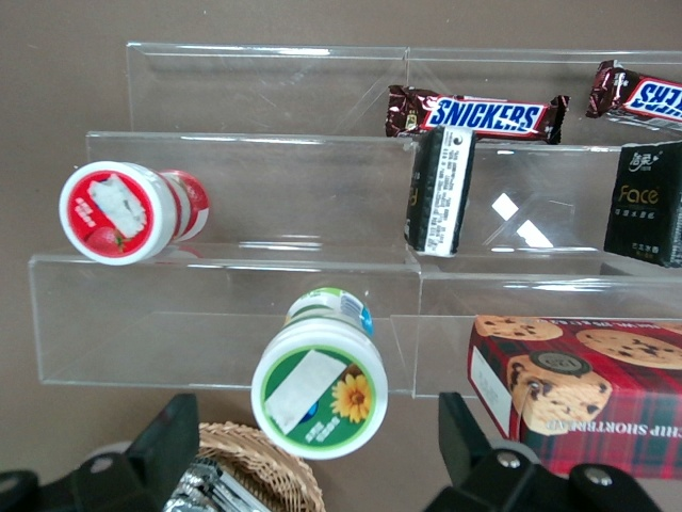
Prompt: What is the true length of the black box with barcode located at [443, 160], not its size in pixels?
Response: 74 mm

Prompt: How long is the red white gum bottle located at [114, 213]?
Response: 88 mm

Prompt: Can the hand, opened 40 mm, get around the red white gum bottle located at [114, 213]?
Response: no

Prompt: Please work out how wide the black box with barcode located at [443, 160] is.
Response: 35 mm

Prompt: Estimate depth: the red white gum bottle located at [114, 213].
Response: 212 mm

